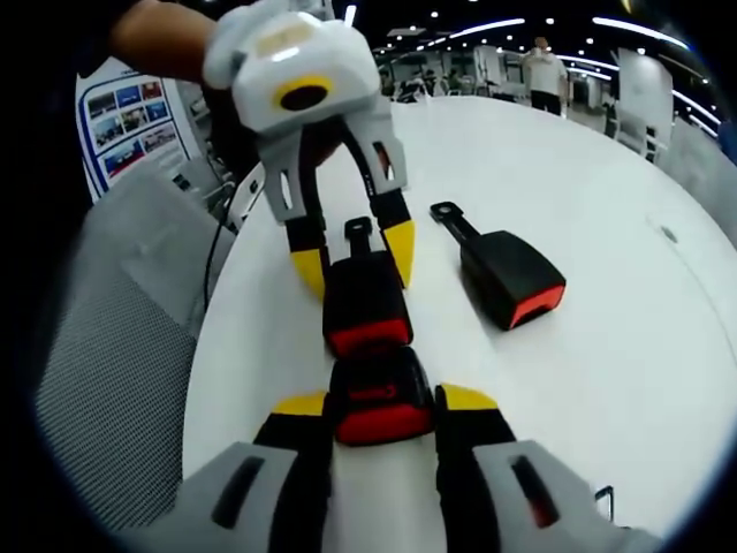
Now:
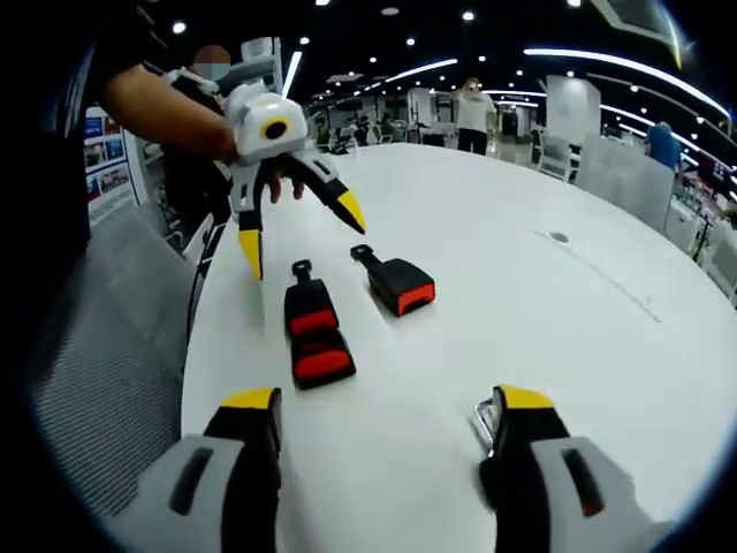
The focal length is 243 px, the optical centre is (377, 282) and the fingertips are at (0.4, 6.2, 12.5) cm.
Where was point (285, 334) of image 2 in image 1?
[324, 344]
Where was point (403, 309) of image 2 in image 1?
[517, 320]
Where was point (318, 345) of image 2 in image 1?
[376, 390]
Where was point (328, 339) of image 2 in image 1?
[393, 375]
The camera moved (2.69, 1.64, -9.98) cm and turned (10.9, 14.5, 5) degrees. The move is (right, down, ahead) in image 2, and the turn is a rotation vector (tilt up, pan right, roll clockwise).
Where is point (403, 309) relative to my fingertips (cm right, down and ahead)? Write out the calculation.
Match in image 1: (517, 320)
Lens distortion: too large to triangulate
Depth by eye ≈ 23.8 cm
Right of the camera = (x − centre x) × depth ÷ focal length = (403 − 377) × 23.8 ÷ 243 = 2.5 cm
Down from the camera = (y − centre y) × depth ÷ focal length = (309 − 282) × 23.8 ÷ 243 = 2.6 cm
From the fingertips = (right, down, depth) − fingertips = (2.5, 2.6, 23.8) − (0.4, 6.2, 12.5) = (2.1, -3.6, 11.3) cm
Between the fingers? no
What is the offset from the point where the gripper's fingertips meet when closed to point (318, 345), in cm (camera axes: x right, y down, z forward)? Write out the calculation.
Match in image 1: (376, 390)
Lens distortion: small
Corrected for the turn = (376, 390) rotated by (-10.9, -14.5, -5) degrees = (322, 459)
Disparity in y = 459 − 345 = 114 px
Pixels from centre = 459 − 282 = 177 px
Depth = (focal length × move down − pixels from centre × move ahead) ÷ disparity = (243 × 1.64 − 177 × (-9.98)) ÷ 114 = (398.52 − (-1766.46)) ÷ 114 = 2164.98 ÷ 114 = 19.0 cm
Right of the camera ≈ -4.8 cm
Down from the camera ≈ 5.1 cm
From the fingertips = (right, down, depth) − fingertips = (-4.8, 5.1, 19.0) − (0.4, 6.2, 12.5) = (-5.2, -1.1, 6.5) cm
Between the fingers? no
